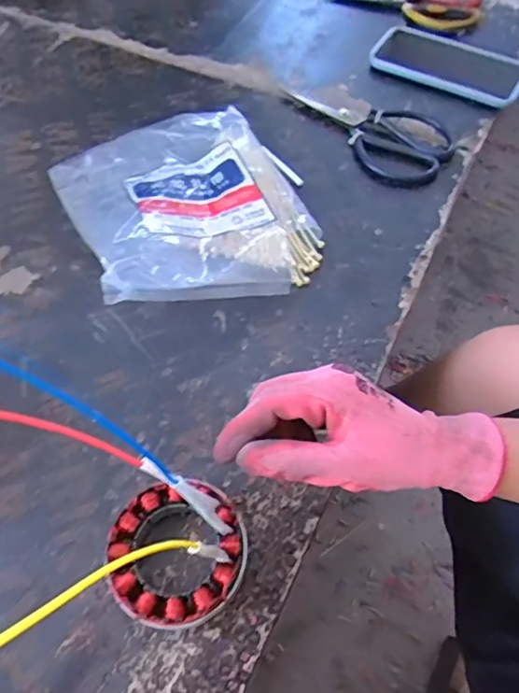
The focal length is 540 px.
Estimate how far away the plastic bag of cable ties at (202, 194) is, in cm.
49.5
